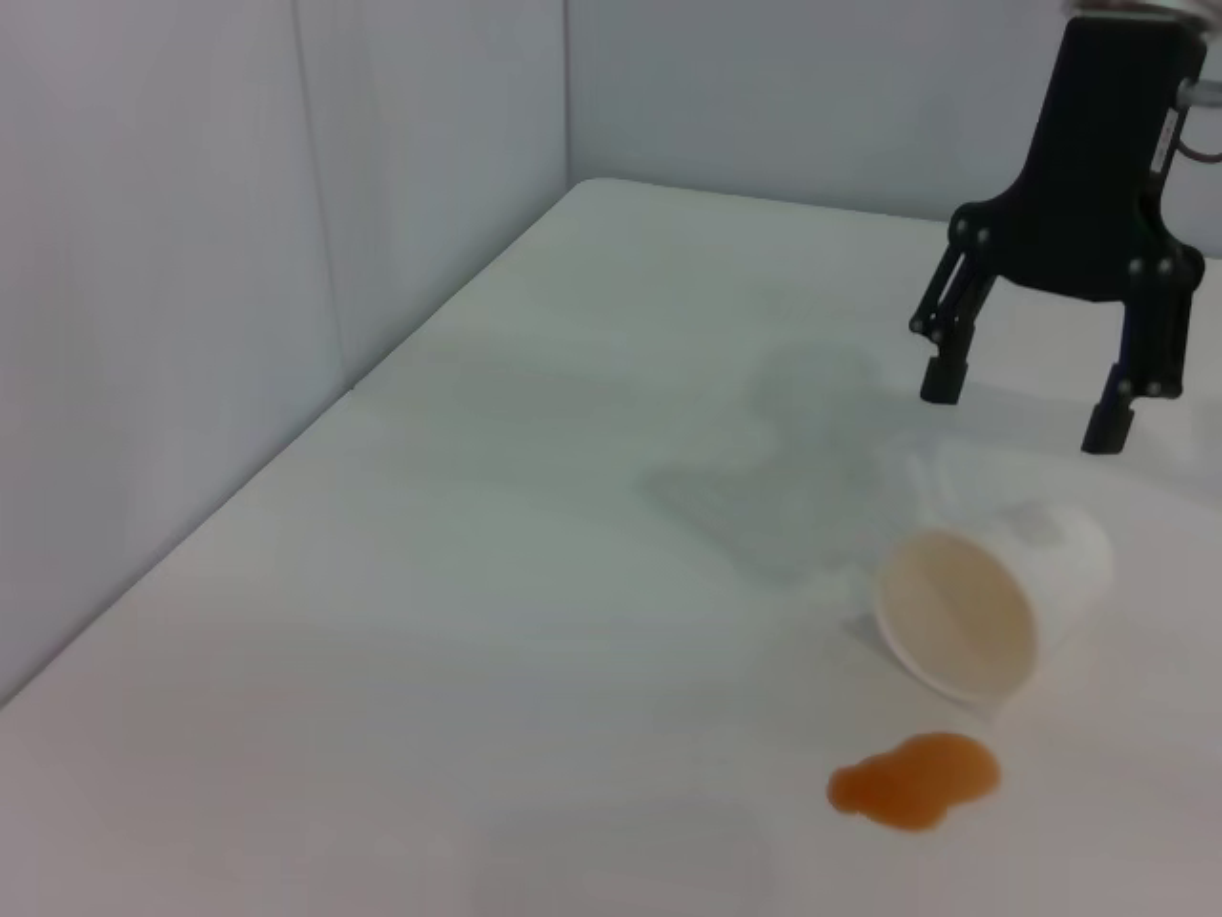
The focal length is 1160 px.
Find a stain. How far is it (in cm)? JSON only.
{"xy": [905, 788], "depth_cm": 43.9}
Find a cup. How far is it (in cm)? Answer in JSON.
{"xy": [978, 600], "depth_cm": 46.7}
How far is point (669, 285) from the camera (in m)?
0.81
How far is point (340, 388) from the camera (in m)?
0.68
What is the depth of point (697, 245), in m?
0.87
